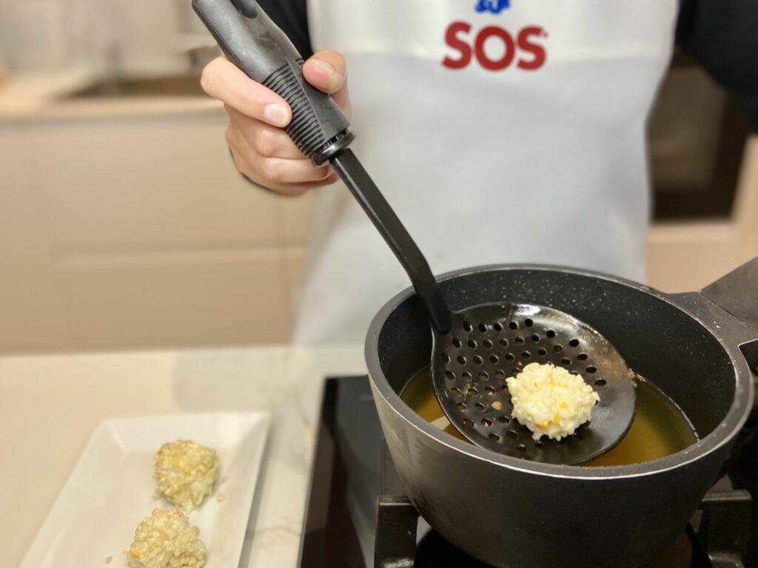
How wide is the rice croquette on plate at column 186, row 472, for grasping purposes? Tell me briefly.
Somewhere near 1.7 inches.

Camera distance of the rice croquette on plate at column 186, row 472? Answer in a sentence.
It's roughly 23.2 inches from the lens.

